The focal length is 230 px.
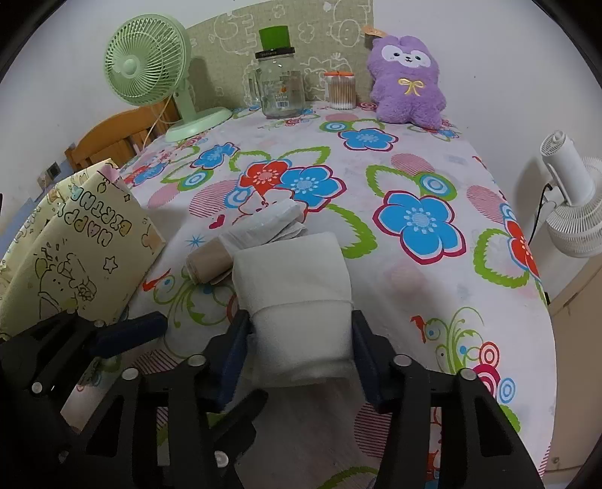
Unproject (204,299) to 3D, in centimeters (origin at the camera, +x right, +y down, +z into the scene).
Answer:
(-6.6, 2.9, 15.0)

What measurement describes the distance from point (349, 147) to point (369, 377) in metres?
0.269

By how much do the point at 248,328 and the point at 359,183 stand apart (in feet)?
0.565

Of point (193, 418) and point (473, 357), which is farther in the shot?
point (473, 357)

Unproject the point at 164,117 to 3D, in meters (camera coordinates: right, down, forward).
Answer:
(-0.404, -0.420, 0.512)

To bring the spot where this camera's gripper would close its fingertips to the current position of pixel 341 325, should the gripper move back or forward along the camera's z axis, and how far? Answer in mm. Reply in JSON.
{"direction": "back", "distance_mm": 25}

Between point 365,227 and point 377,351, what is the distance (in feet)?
0.367

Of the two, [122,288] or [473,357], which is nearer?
[473,357]

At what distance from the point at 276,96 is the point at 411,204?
1.051 ft

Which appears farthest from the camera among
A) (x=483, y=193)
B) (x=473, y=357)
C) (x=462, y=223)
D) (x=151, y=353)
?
(x=483, y=193)

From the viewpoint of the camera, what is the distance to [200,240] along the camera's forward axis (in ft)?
0.626

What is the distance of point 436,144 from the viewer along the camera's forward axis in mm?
267

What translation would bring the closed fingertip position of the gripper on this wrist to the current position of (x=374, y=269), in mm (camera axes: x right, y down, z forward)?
(49, -29, 20)

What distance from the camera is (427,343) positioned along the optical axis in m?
0.112

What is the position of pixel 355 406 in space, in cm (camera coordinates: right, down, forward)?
(2.9, 7.6, 9.8)

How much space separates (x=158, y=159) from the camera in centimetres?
36.1

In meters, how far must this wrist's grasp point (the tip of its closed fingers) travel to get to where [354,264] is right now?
0.055

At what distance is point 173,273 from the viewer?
0.557ft

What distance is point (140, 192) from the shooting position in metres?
0.282

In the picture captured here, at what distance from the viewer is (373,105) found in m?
0.402

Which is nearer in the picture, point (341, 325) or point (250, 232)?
point (341, 325)

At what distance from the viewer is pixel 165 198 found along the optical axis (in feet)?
0.819

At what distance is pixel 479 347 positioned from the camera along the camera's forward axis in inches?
4.02

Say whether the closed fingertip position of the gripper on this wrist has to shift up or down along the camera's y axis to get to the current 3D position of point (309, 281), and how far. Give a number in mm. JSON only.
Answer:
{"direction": "up", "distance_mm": 25}

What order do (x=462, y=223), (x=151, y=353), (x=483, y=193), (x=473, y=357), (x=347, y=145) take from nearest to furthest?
(x=473, y=357)
(x=151, y=353)
(x=462, y=223)
(x=483, y=193)
(x=347, y=145)

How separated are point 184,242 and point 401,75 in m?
0.406

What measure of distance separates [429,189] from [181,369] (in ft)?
0.795
